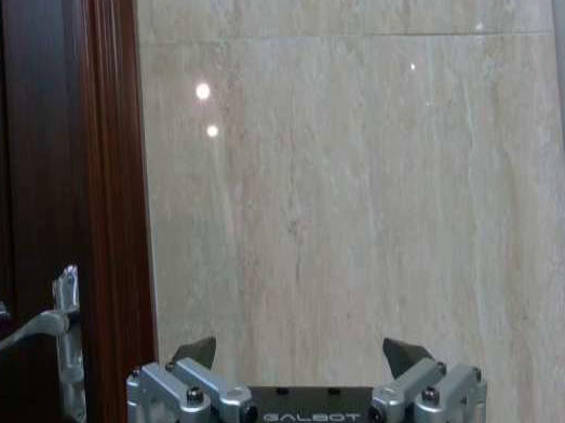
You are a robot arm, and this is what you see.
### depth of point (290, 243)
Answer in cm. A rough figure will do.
36cm

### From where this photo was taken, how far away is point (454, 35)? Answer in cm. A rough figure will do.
40cm

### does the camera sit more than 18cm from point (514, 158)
yes

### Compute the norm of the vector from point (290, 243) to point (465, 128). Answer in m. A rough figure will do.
0.22m

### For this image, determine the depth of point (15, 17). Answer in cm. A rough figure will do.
43cm

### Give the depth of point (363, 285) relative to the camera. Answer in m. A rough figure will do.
0.37m

